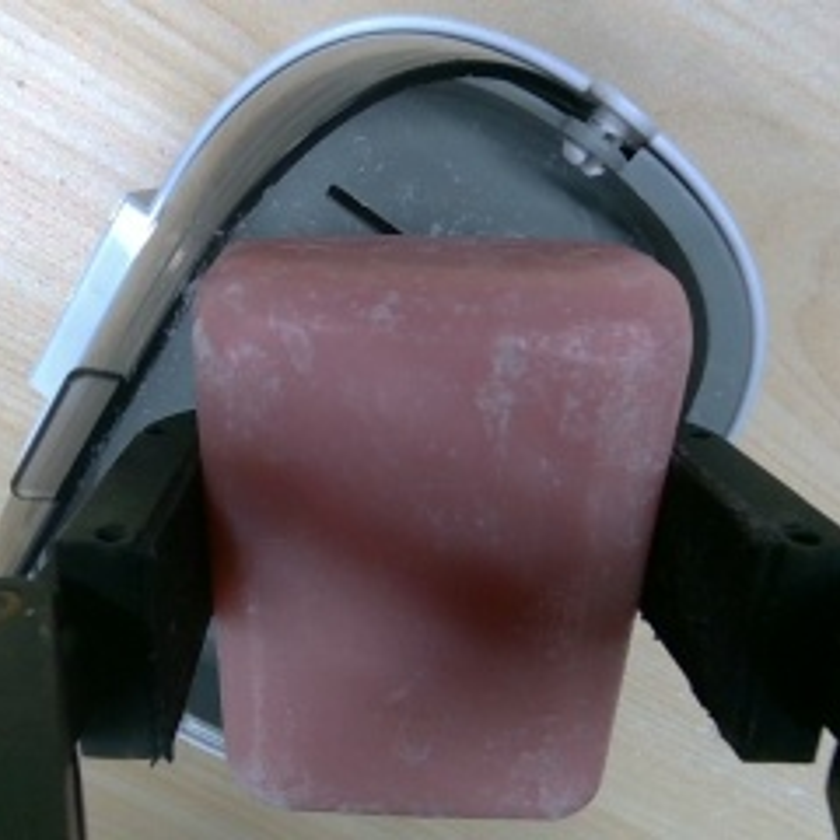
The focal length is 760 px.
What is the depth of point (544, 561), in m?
0.08
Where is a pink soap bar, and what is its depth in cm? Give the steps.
Pixel: (442, 376)
Endpoints: (210, 521), (647, 532)
Size in the image = √((647 − 210)² + (532 − 521)²) = 437 px
Real size ≈ 4.8 cm
Distance = focal length × real size / size in the image = 760 × 4.8 / 437 = 8.3 cm
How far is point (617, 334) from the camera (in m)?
0.07
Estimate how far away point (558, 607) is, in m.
0.08
